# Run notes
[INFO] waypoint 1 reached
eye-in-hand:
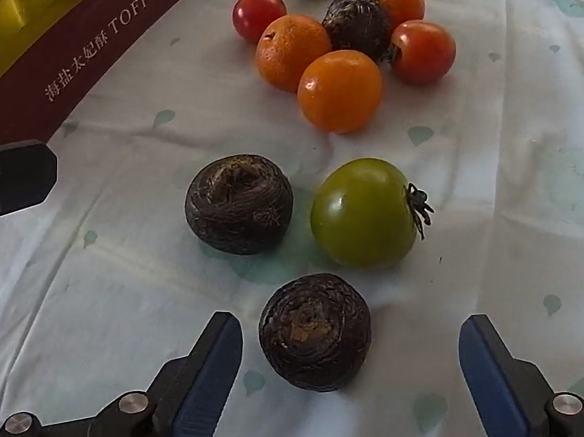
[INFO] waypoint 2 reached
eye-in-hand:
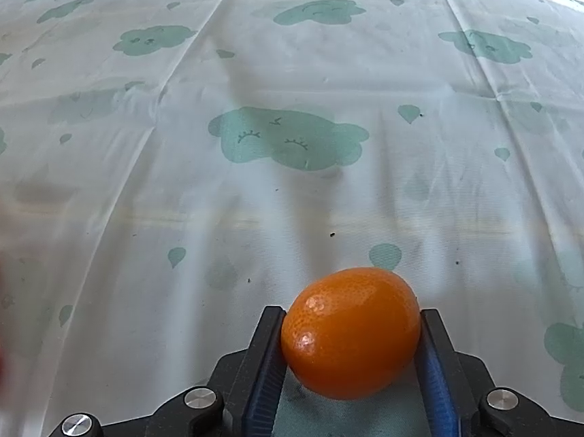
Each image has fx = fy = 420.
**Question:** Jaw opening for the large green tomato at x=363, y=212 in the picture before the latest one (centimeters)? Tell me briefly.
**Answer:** Roughly 3.5 centimeters.

